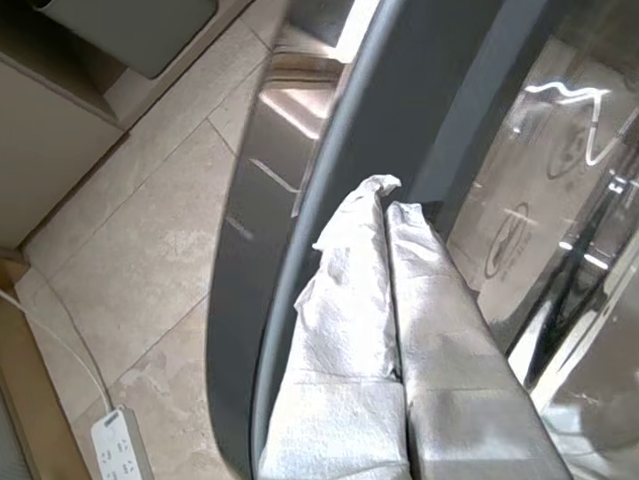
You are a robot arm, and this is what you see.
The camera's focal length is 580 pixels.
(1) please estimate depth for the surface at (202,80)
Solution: 1.31 m
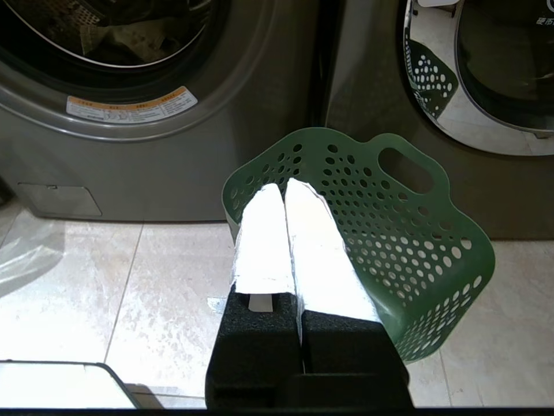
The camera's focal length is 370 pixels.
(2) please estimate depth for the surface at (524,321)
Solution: 0.80 m
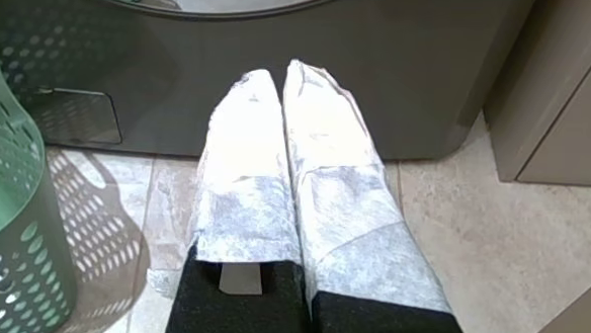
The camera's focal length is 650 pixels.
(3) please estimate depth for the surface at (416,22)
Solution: 0.67 m
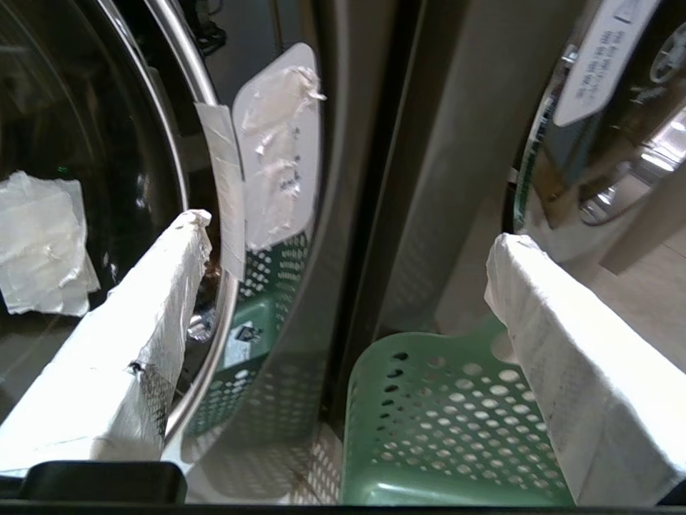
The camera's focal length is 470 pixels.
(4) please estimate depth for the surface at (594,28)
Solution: 0.28 m
